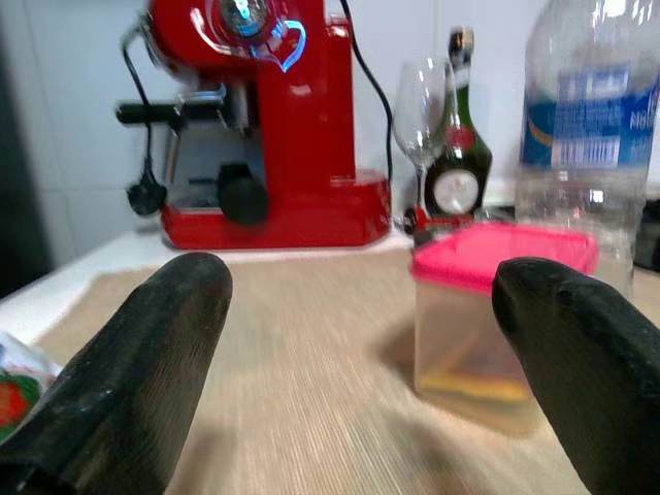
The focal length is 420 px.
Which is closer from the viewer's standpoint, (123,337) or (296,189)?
(123,337)

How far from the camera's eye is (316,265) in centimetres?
40.2

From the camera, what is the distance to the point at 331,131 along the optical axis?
1.441ft

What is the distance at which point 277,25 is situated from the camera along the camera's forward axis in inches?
15.80

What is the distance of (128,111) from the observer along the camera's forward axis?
0.51 meters

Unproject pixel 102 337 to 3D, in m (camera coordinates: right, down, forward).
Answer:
(-0.035, 0.015, 0.064)

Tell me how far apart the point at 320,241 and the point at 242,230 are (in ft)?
0.27

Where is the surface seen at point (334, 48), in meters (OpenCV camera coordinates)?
(0.004, -0.194, 0.424)

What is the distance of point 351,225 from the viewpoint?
44.8 centimetres

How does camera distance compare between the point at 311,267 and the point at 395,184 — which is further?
the point at 395,184

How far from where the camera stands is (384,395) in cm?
19.5

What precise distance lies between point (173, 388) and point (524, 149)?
23.1cm

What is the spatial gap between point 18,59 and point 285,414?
66.7 cm

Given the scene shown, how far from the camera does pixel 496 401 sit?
0.550ft

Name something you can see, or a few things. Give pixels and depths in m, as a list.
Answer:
- mat (310, 383): 0.208 m

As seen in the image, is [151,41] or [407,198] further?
[407,198]

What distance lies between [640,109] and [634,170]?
0.03 m

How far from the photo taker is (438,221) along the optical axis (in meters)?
0.49
